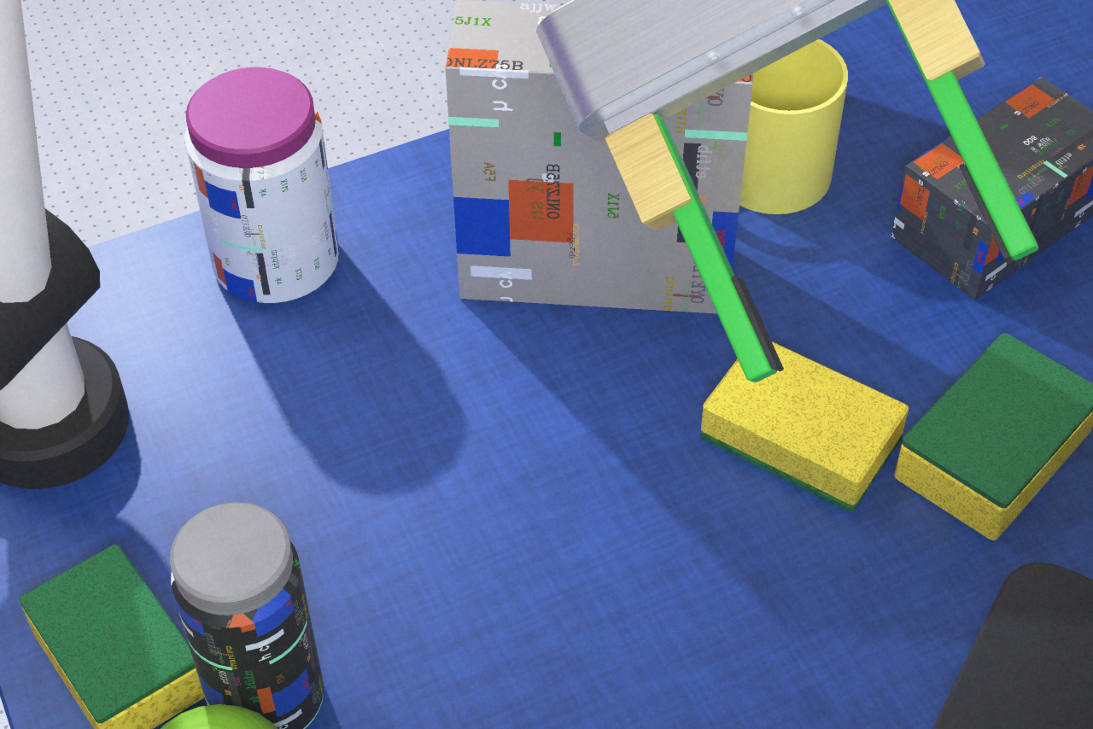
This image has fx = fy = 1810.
Let me check the distance from the jar near [262, 183] to the sponge near [806, 427].
Options: 16 cm | 74 cm | 34 cm

34 cm

depth check: the box near [567, 183] vs point [0, 714], which is farther
Options: the box near [567, 183] | point [0, 714]

point [0, 714]

For my depth test, please say which of the jar near [262, 183] and point [904, 24] is the farther object.
Options: the jar near [262, 183] | point [904, 24]

the jar near [262, 183]

Distance of point [788, 259] from the lens?
Options: 162 cm | 115 cm

115 cm

Point [398, 78] is how far from the box near [567, 183]?
Options: 129 cm | 211 cm | 346 cm

129 cm

